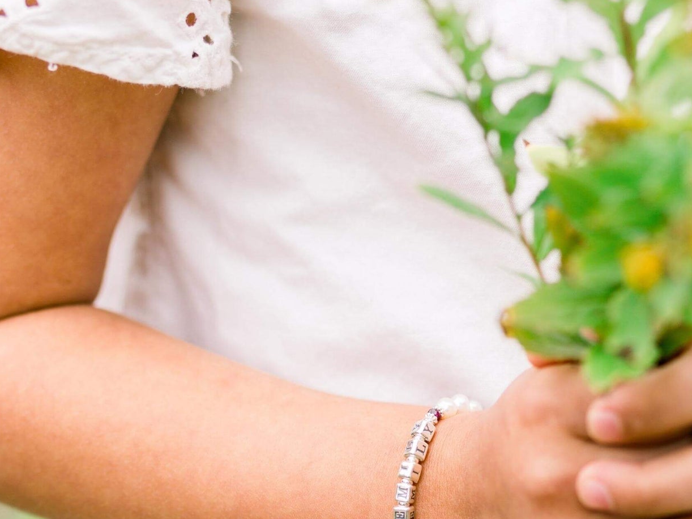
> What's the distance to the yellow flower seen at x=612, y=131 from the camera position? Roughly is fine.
0.35 meters
